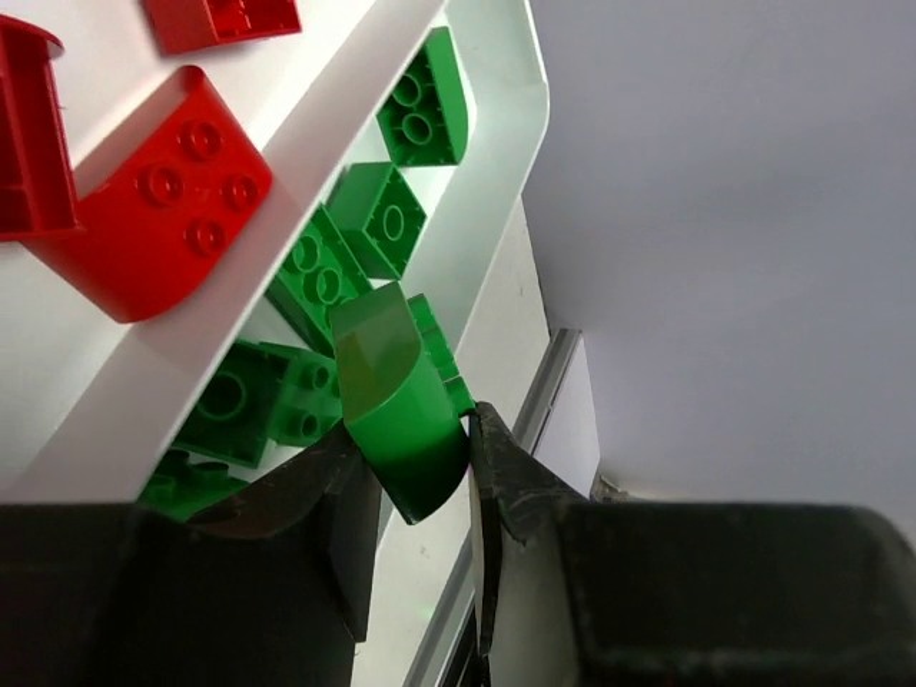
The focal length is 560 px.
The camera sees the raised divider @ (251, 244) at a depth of 15 cm.
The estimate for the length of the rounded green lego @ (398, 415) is 5 cm.
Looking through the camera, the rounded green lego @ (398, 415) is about 11 cm away.
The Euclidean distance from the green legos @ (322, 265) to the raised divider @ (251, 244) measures 5 cm.
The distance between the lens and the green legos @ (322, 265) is 20 cm.
